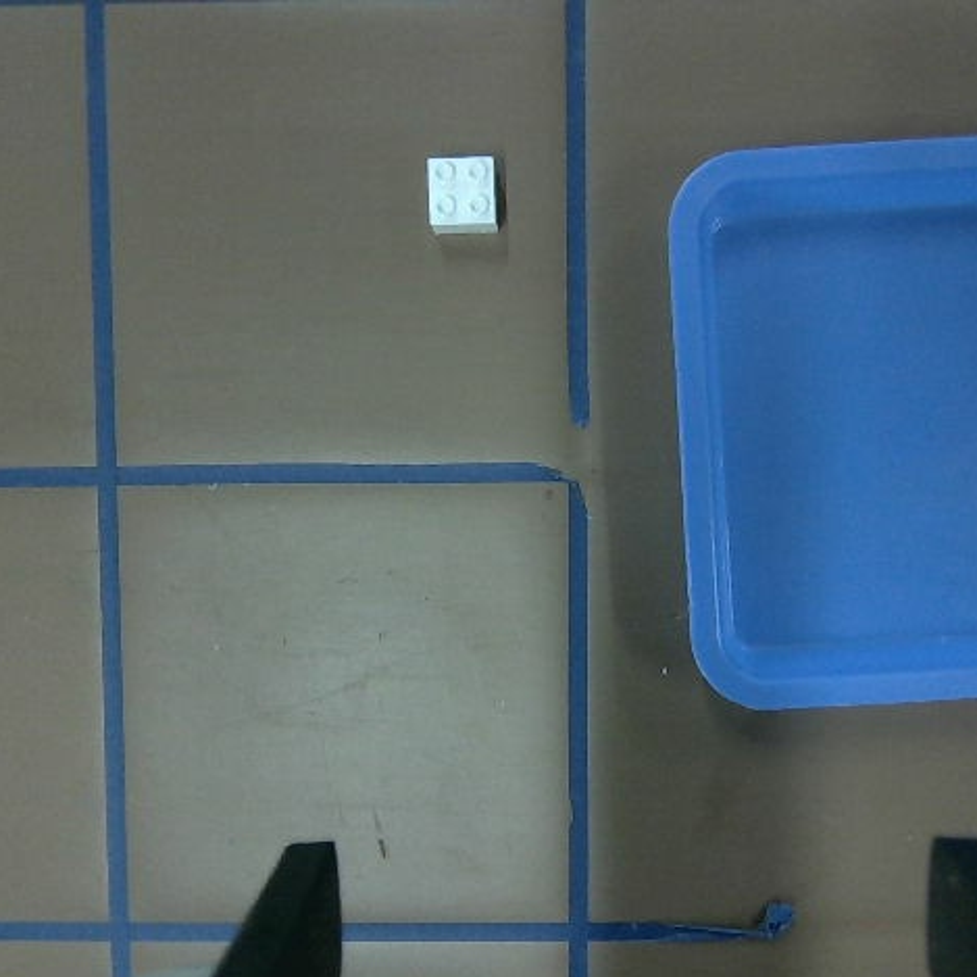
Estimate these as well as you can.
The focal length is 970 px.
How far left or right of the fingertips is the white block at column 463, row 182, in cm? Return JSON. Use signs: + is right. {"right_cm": -6.3}
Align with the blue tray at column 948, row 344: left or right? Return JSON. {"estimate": "right"}
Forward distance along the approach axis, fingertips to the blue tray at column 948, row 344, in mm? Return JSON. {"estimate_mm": 343}
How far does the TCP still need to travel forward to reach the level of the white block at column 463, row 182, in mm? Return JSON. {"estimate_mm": 328}
